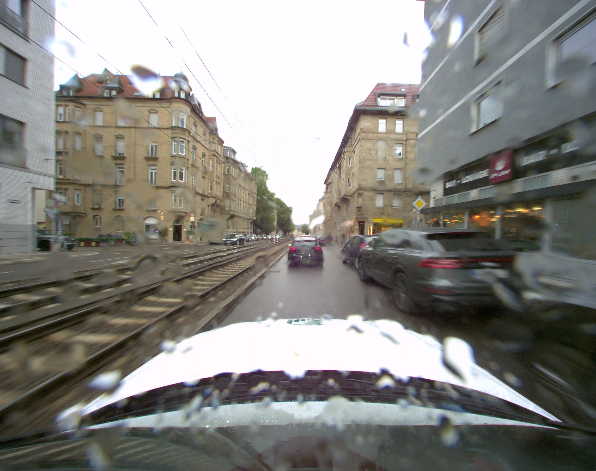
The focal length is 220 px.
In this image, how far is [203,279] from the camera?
768 centimetres

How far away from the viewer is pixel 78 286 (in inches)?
250

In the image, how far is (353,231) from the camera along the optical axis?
3039cm

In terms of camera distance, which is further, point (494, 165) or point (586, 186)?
point (494, 165)

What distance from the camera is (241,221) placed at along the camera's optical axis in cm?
5759

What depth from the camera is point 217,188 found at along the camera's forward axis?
3912 centimetres

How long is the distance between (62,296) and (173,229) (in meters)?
29.3

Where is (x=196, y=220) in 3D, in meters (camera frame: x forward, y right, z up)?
(33.40, -15.77, 1.99)

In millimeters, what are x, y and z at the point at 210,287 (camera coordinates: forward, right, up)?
(6608, -2716, -1561)

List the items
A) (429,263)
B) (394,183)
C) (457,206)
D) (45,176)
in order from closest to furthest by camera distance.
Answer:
1. (429,263)
2. (457,206)
3. (45,176)
4. (394,183)

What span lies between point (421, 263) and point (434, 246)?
0.35m

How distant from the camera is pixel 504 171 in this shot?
7.75 meters

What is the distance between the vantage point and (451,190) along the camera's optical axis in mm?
10594

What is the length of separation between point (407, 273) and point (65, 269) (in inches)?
476

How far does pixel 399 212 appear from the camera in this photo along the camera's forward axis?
1129 inches

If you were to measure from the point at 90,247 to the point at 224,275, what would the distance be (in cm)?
2437

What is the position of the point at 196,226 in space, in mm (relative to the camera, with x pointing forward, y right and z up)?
(34587, -16305, 1228)

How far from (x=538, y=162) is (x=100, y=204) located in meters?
40.1

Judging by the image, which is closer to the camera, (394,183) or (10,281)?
(10,281)

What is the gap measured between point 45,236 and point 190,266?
16.7 m

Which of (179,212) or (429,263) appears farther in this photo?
(179,212)

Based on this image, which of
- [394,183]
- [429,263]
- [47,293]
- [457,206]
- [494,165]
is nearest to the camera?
[429,263]

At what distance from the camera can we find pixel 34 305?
4.44m
